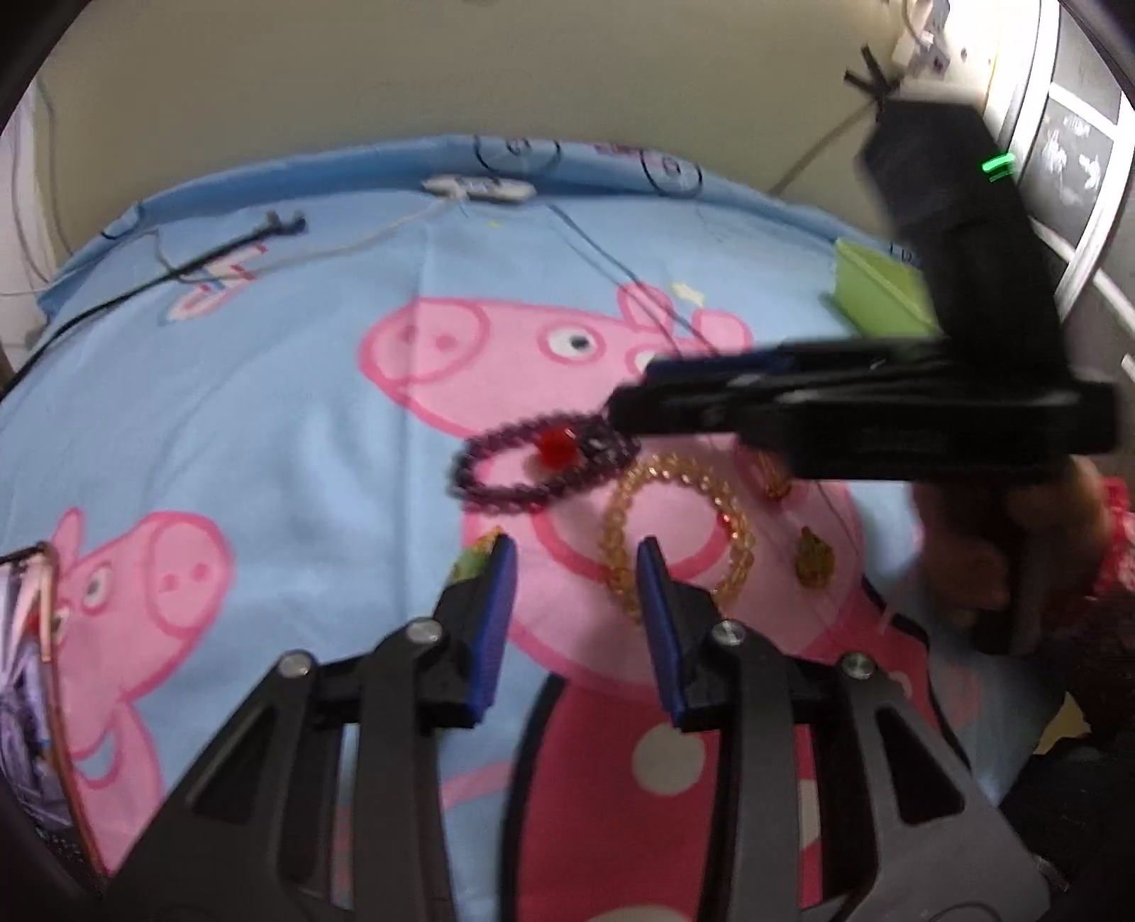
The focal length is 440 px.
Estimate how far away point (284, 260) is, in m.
0.232
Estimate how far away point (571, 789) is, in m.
0.095
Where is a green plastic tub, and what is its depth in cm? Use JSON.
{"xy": [880, 293], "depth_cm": 26.7}
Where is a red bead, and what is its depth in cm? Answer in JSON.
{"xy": [557, 450], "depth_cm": 16.1}
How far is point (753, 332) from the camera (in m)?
0.256
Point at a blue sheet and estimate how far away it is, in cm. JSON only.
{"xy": [230, 456], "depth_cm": 13.6}
